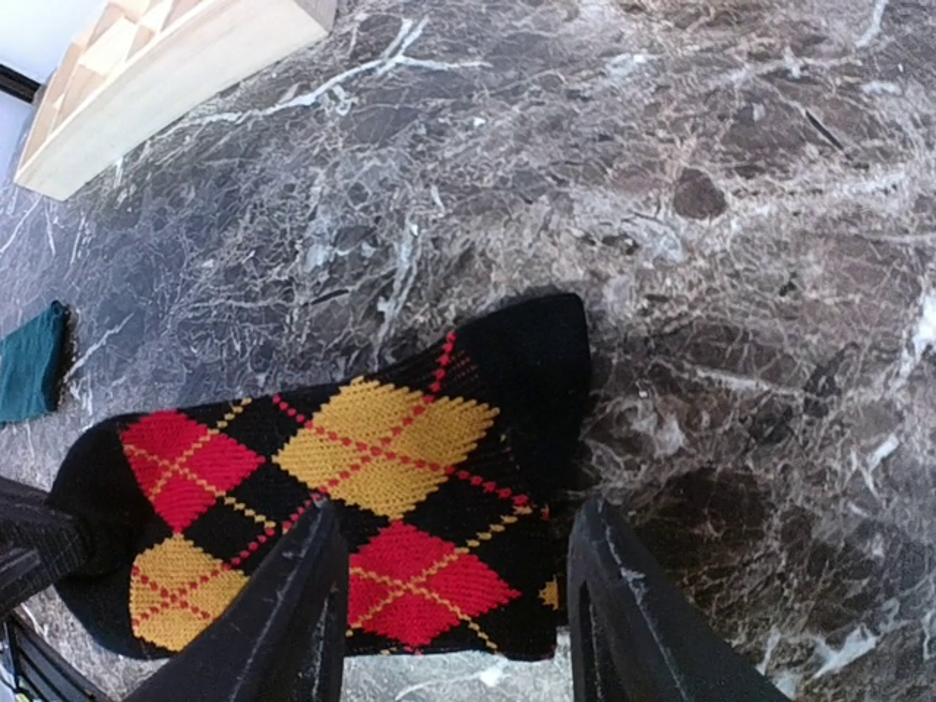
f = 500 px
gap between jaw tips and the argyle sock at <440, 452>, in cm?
3.8 cm

